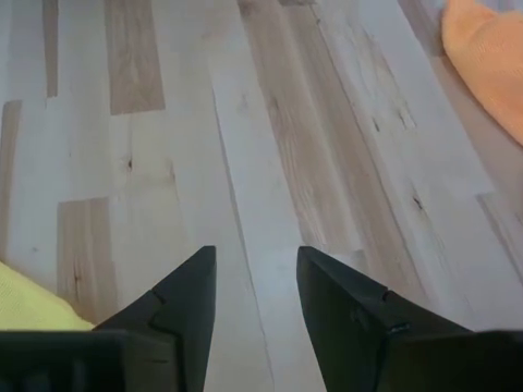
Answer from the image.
Which vertical rule-of-thirds line is the orange towel at column 513, row 69 farther from: left or right?
Answer: Left
In a left-right mirrored copy of this photo, which side shows the orange towel at column 513, row 69, left or right?
Answer: Left
